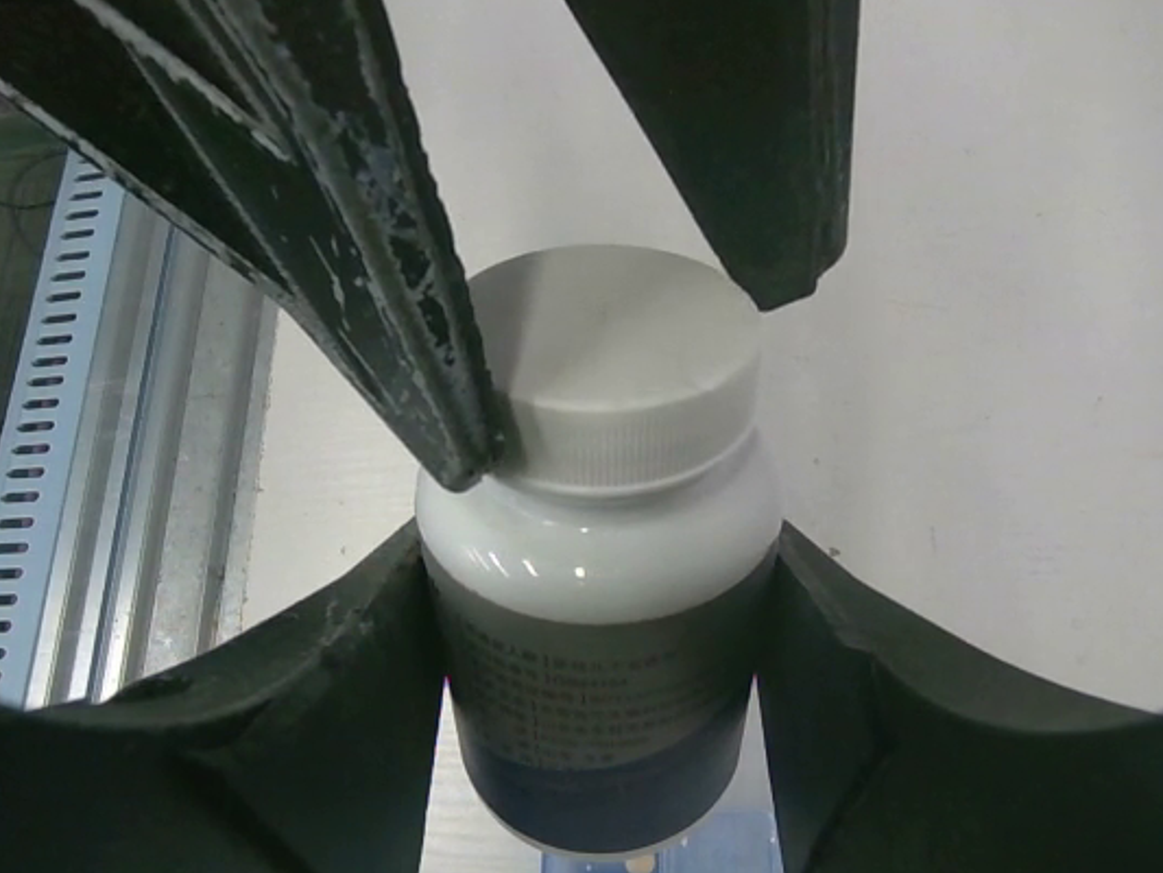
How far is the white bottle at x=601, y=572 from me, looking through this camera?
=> 99 millimeters.
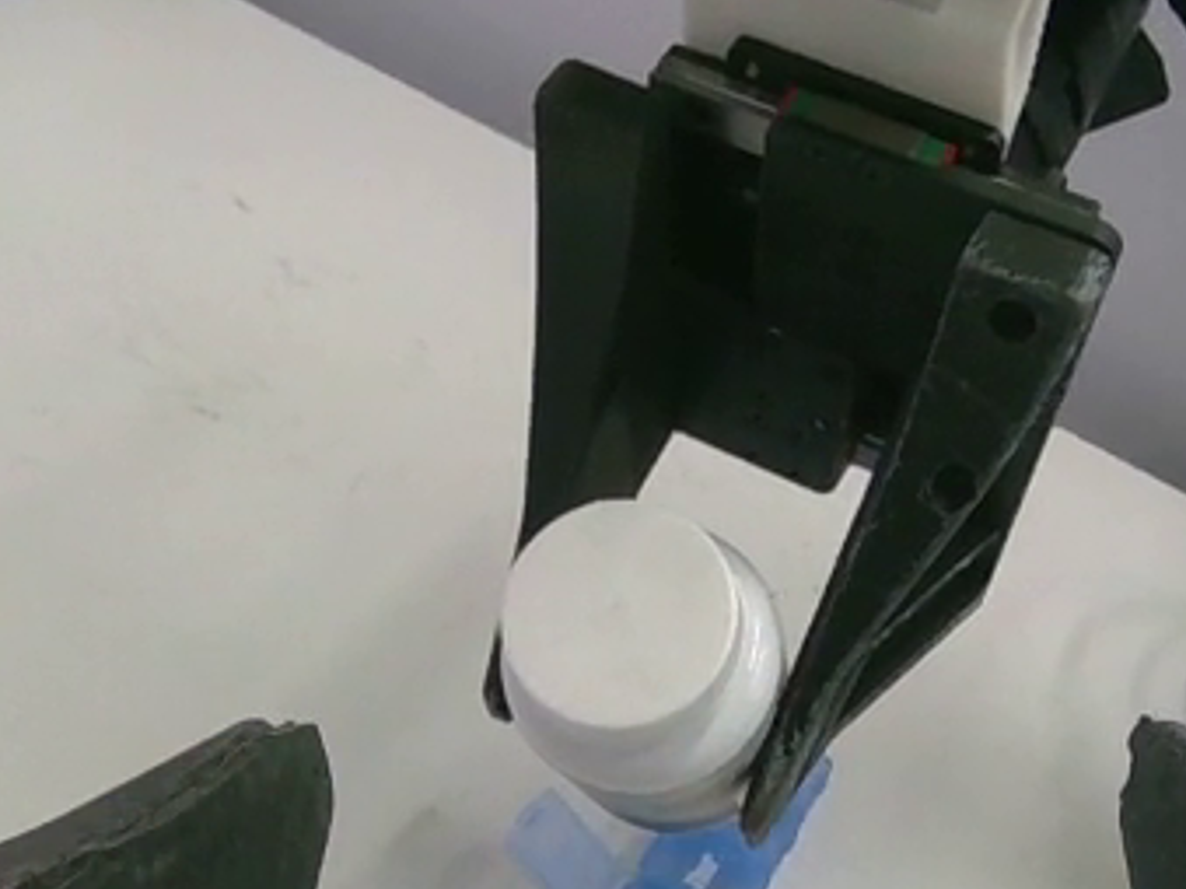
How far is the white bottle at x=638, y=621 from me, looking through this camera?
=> 221 millimeters.
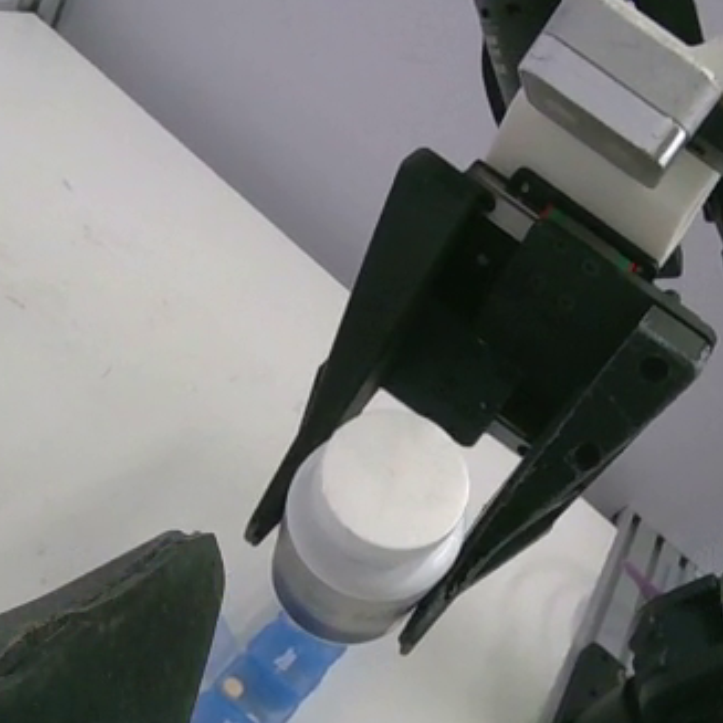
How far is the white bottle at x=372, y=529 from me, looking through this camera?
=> 212 millimeters.
